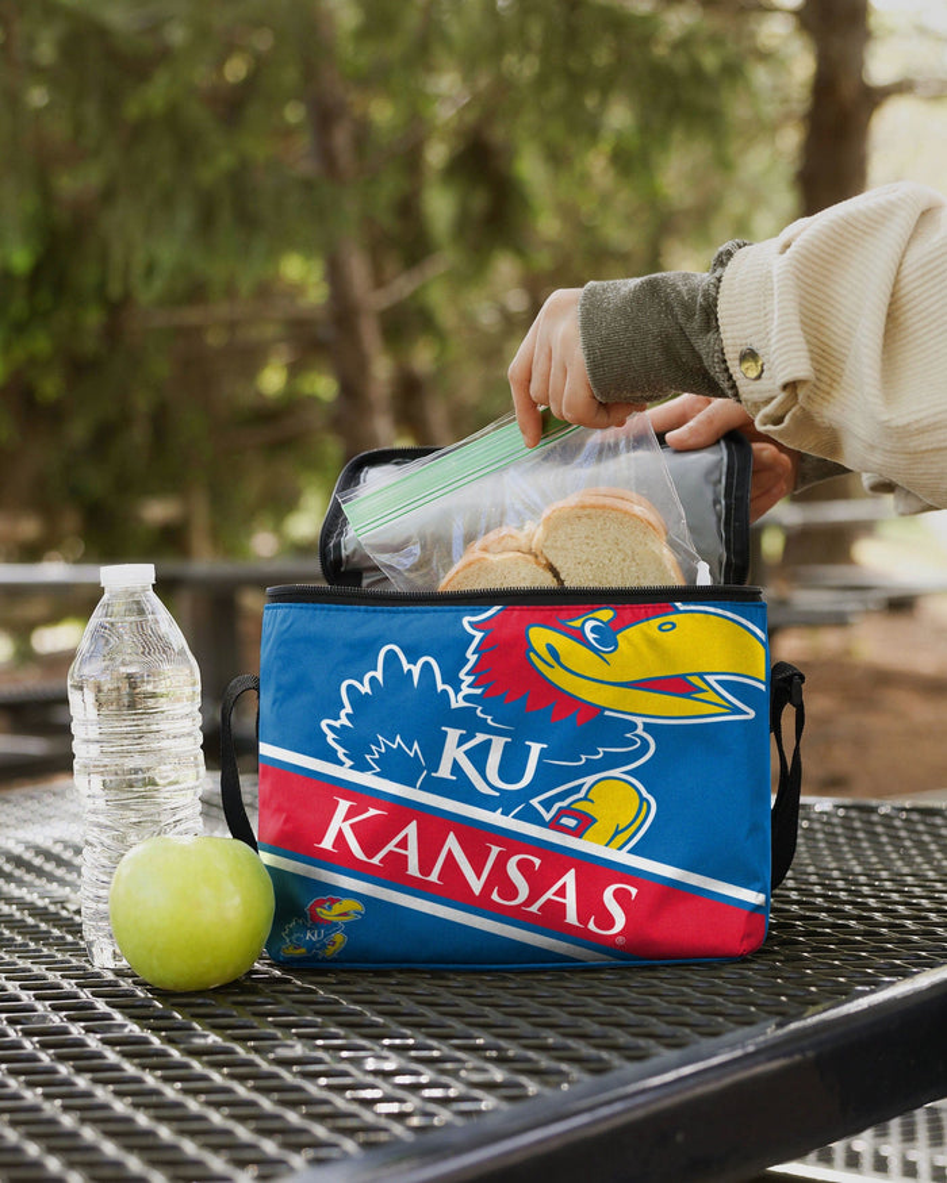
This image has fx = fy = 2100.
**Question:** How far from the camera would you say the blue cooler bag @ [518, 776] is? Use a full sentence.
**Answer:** The camera is separated from the blue cooler bag @ [518, 776] by 96.6cm.

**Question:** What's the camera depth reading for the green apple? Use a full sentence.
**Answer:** The picture puts the green apple at a depth of 94.4cm.

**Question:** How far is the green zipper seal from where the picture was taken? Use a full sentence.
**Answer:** The green zipper seal has a depth from the camera of 106.7cm.

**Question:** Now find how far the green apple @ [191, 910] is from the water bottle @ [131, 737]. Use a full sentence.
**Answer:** The actual distance between the water bottle @ [131, 737] and the green apple @ [191, 910] is close to 23.8cm.

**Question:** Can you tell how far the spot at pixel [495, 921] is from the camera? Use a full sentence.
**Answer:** The camera is separated from the spot at pixel [495, 921] by 97.2cm.

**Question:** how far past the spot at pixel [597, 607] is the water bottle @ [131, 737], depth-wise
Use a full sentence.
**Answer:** In this image, the water bottle @ [131, 737] is behind the spot at pixel [597, 607] by roughly 20.1cm.

